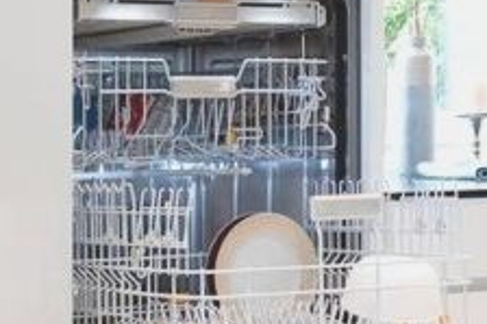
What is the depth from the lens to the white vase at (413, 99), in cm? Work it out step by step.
Edge pixels: (413, 35), (413, 182)
Actual size parallel to the image plane: about 32.8 cm
Size in the image = 182 - 35 = 147 px
Focal length: about 2000 px
Distance = focal length * actual size / size in the image = 2000 * 32.8 / 147 = 446.3 cm
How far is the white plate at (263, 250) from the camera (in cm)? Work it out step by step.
Edge pixels: (210, 259), (317, 259)
Actual size parallel to the image plane: about 17.6 cm
Size in the image = 317 - 210 = 107 px
Distance = focal length * actual size / size in the image = 2000 * 17.6 / 107 = 329.0 cm
